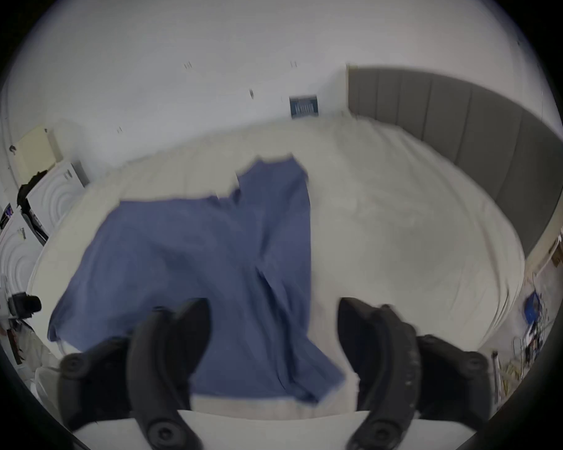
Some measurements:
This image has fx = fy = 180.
more distant: point column 317, row 155 or point column 265, row 75 = point column 265, row 75
greater camera distance (point column 269, row 355, point column 371, row 200) = point column 371, row 200
point column 226, row 373 distance from viewpoint (meters) = 0.143
point column 336, row 176 z distance from camera (meters) = 0.378
distance from camera to point column 353, row 266 (meters) = 0.232
point column 265, row 75 to point column 336, row 176 dist (meters) = 0.887
